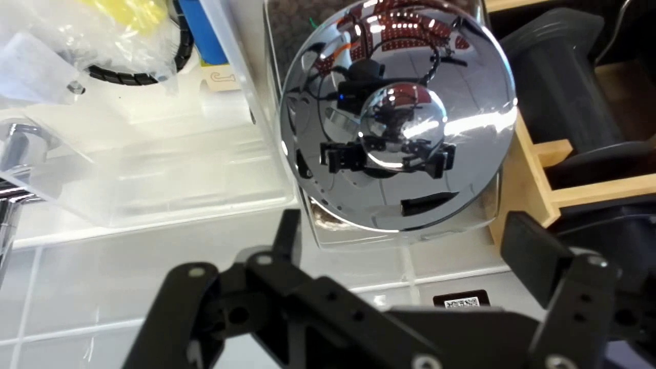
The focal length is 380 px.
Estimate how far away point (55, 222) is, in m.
0.424
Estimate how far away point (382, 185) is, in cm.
21.4
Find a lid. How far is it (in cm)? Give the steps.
Pixel: (417, 126)
Edge pixels: (280, 115), (516, 115)
Size in the image = 516 - 280 = 236 px
Actual size ≈ 12.8 cm
Distance from the camera = focal length · actual size / size in the image = 380 · 12.8 / 236 = 20.6 cm
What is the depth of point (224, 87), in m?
0.333
